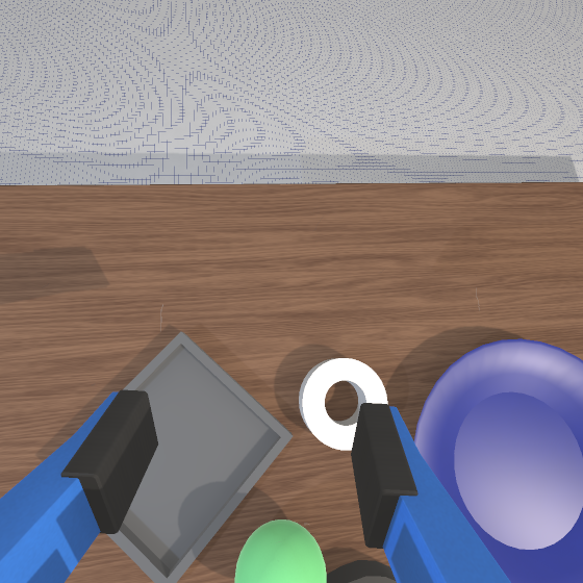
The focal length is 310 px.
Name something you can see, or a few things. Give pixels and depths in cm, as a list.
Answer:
- ball (280,556): 18.0 cm
- tray (194,458): 22.6 cm
- plate (513,454): 25.2 cm

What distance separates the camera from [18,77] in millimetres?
1027

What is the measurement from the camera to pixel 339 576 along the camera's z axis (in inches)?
8.47

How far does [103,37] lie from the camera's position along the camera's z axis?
3.608 ft

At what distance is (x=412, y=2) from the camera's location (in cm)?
131.8

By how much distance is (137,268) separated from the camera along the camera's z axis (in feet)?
0.835

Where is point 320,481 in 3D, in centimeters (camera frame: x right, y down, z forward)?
(2.2, 14.3, 23.5)

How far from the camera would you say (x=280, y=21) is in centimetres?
121.1

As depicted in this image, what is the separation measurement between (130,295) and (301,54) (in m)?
1.314

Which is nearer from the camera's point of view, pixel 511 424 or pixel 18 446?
pixel 18 446

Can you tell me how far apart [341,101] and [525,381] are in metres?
1.191

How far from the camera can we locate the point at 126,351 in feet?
0.785

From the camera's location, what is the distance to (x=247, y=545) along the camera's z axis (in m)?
0.194

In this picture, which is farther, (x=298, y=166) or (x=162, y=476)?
(x=298, y=166)

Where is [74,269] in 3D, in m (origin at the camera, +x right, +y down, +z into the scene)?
(-0.173, -0.018, 0.248)

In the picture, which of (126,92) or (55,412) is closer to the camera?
(55,412)

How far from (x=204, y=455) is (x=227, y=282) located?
0.132 metres

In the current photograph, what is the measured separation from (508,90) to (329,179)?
2.925ft
